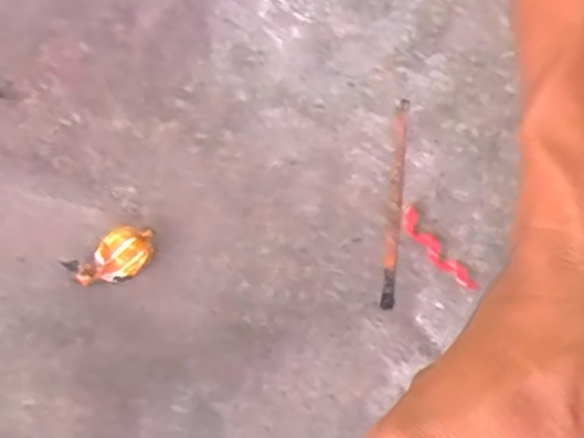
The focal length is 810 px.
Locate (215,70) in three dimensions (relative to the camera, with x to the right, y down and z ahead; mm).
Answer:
(-107, -213, 1184)

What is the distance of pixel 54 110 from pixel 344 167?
42.0 cm

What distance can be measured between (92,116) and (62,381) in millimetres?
354

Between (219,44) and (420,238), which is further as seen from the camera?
(219,44)

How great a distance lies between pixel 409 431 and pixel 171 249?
2.795ft

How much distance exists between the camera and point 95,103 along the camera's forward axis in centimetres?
112.9

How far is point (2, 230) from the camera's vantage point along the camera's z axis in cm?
107.2

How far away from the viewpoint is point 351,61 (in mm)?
1162

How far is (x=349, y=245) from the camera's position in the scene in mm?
1044

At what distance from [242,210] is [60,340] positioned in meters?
0.271

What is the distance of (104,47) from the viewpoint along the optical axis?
3.964 ft

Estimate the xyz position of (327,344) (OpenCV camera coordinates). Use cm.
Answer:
(4.3, 15.1, 96.7)

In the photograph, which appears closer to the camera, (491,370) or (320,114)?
(491,370)

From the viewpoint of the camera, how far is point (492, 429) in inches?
7.99

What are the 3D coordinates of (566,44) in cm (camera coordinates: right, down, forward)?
(8.4, -5.3, 23.9)

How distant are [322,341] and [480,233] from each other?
244mm

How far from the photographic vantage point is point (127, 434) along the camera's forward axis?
0.939 meters

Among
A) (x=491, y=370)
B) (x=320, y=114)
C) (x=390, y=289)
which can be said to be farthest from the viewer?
(x=320, y=114)

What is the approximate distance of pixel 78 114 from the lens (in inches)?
44.84

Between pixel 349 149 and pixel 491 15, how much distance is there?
309mm

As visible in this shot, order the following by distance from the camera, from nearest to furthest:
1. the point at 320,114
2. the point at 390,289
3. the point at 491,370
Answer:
the point at 491,370
the point at 390,289
the point at 320,114

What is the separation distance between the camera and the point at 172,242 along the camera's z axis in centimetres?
105.1
